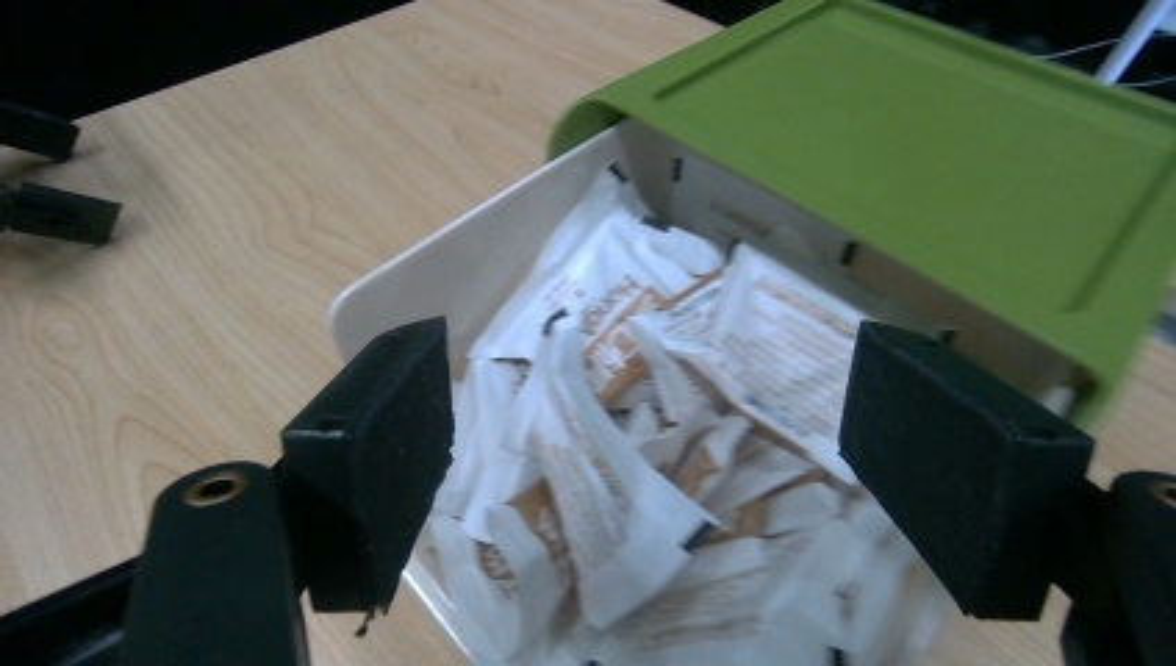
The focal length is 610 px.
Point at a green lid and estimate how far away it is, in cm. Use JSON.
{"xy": [991, 165], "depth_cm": 16.2}
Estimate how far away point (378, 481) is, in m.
0.07
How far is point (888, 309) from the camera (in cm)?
16.5
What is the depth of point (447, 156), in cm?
36.9
